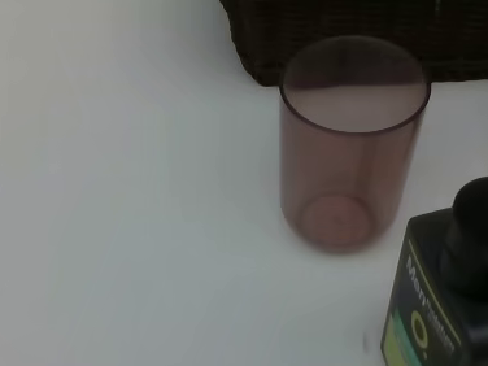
The real-world width of the cup is close to 61 mm.
Based on the photo, the length of the cup is estimated at 105 mm.
